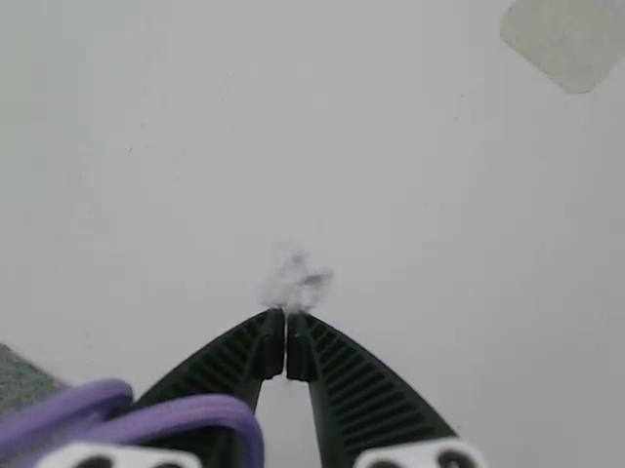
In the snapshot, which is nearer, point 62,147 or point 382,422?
point 382,422

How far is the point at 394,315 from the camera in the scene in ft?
0.91

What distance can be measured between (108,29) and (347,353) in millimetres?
224

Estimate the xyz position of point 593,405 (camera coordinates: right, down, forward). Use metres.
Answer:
(0.174, 0.109, 0.282)

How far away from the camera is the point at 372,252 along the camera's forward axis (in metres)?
0.27

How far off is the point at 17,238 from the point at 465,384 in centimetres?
30.3

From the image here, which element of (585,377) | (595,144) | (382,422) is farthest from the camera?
(585,377)

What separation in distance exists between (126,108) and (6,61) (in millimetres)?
73

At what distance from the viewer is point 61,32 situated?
0.781ft

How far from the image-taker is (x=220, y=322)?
286 mm

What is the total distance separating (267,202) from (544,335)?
189mm

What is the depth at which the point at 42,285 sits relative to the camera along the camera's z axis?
0.956 feet

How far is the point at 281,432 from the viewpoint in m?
0.31

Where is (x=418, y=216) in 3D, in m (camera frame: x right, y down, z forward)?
(0.057, -0.011, 0.260)

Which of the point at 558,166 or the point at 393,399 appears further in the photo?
the point at 558,166

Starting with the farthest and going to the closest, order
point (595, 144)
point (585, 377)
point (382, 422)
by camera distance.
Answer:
1. point (585, 377)
2. point (595, 144)
3. point (382, 422)

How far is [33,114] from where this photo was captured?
253 millimetres

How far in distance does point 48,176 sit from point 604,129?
0.32 metres

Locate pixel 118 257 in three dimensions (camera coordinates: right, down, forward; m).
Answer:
(-0.128, 0.014, 0.278)

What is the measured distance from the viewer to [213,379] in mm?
97

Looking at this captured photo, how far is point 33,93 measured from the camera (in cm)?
24.9

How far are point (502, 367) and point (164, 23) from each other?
11.08 inches
